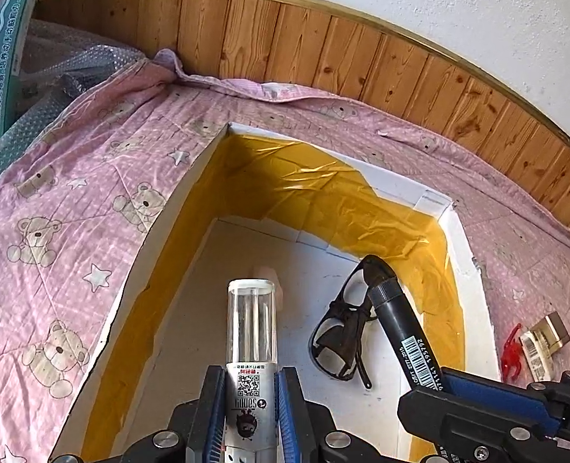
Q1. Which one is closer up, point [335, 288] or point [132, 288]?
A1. Looks like point [132, 288].

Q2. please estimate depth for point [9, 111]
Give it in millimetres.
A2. Somewhere near 381mm.

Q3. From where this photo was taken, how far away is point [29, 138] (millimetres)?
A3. Depth: 381mm.

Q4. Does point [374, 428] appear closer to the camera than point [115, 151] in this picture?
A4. Yep.

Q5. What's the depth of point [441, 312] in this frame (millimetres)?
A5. Depth: 256mm.

